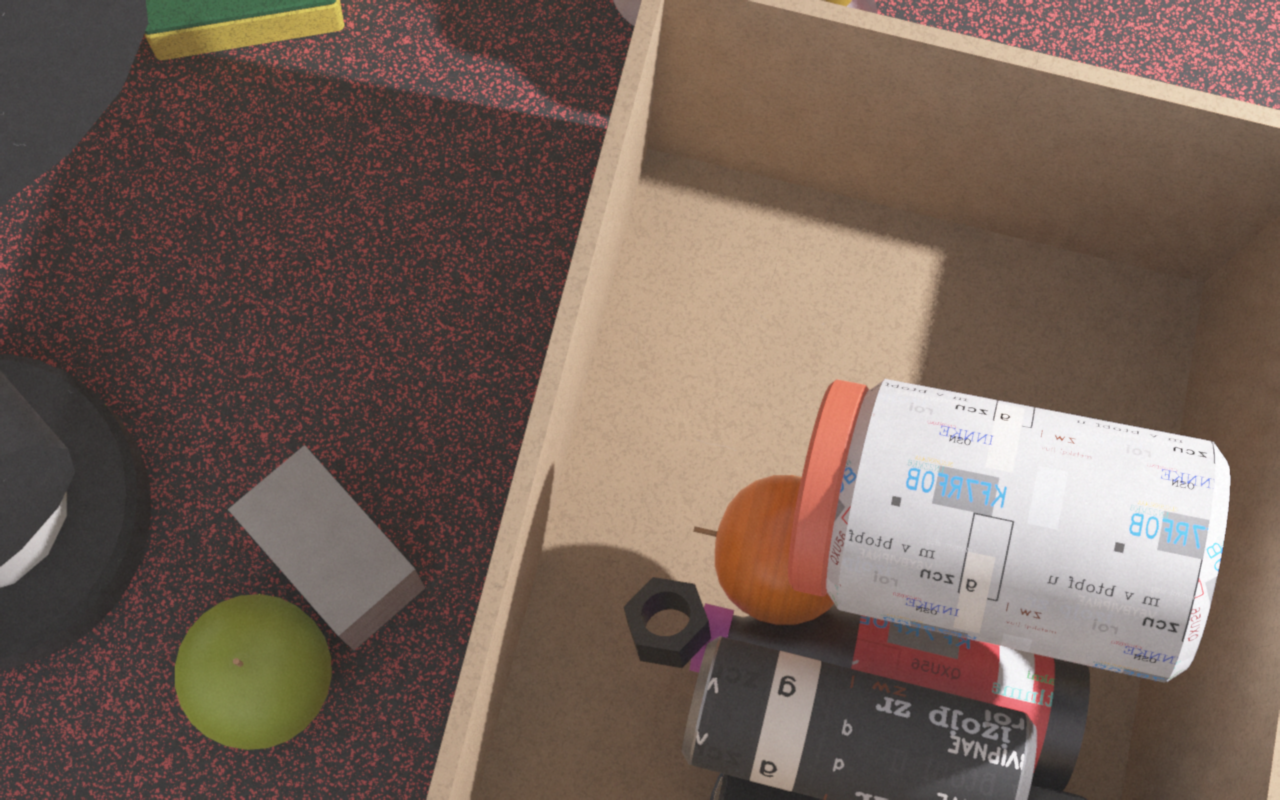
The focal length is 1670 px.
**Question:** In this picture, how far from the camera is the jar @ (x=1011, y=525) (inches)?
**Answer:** 23.0 in.

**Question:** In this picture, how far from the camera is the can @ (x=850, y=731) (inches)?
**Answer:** 25.5 in.

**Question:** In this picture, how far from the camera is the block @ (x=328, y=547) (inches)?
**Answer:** 28.6 in.

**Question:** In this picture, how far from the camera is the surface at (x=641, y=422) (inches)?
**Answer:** 31.5 in.

